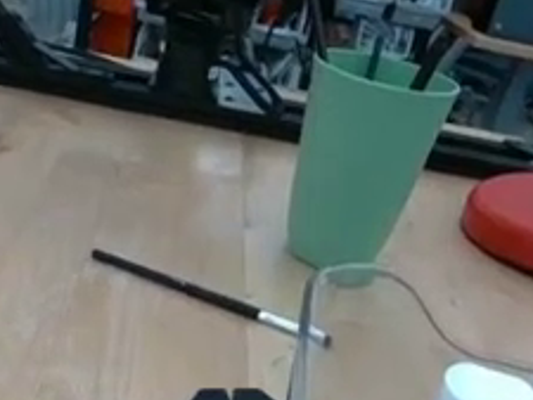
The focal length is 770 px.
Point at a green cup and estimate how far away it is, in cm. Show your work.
Pixel: (373, 121)
Edge pixels: (343, 261), (391, 60)
Apparent size = √((391 - 343)² + (261 - 60)²) = 207 px
Real size ≈ 12.8 cm
Distance from the camera = focal length × real size / apparent size = 770 × 12.8 / 207 = 47.6 cm
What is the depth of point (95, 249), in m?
0.455
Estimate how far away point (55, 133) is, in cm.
62.4
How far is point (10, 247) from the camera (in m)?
0.447
